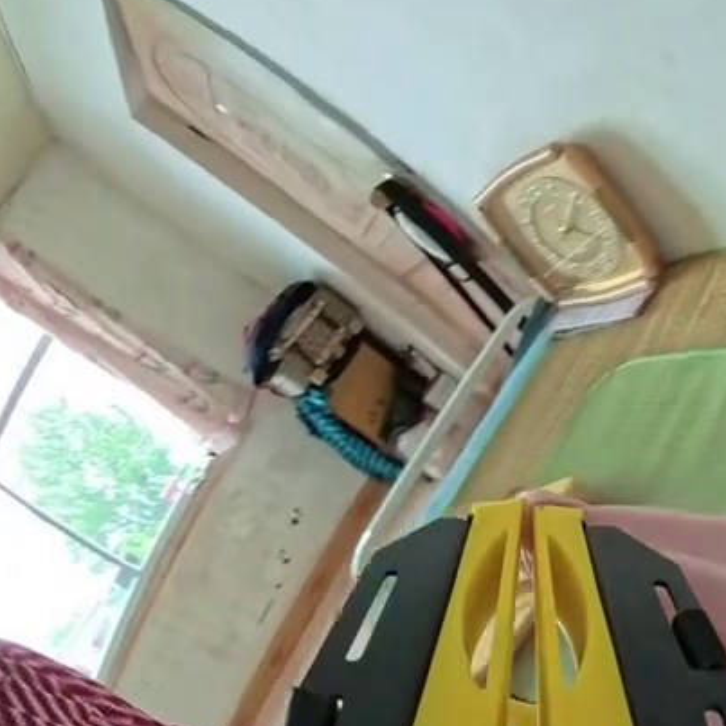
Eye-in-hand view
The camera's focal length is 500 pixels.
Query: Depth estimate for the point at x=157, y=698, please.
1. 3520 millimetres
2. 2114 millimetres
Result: 1. 3520 millimetres
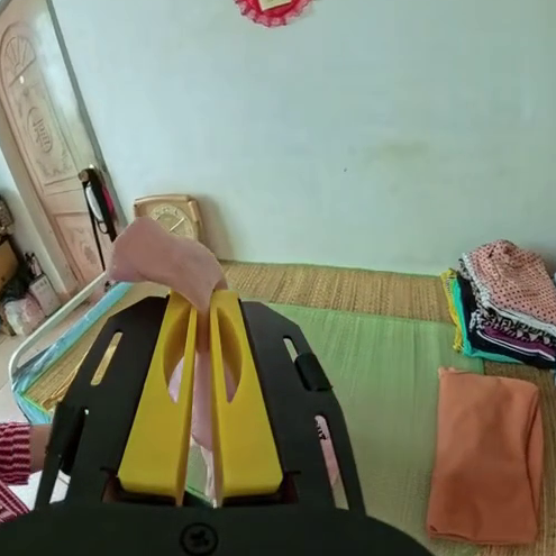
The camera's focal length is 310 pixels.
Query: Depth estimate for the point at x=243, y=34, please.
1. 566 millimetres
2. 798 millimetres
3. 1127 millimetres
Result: 3. 1127 millimetres
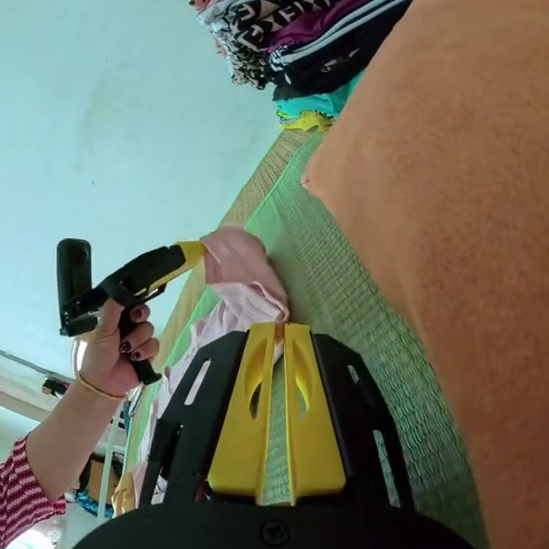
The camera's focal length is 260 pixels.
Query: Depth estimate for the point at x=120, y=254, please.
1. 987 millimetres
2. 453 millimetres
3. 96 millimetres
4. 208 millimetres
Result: 1. 987 millimetres
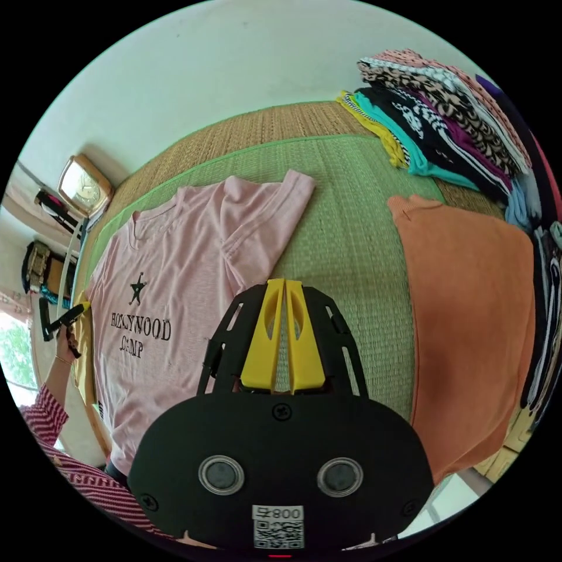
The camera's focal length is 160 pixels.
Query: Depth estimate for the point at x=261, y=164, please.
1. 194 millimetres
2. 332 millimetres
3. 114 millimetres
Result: 2. 332 millimetres
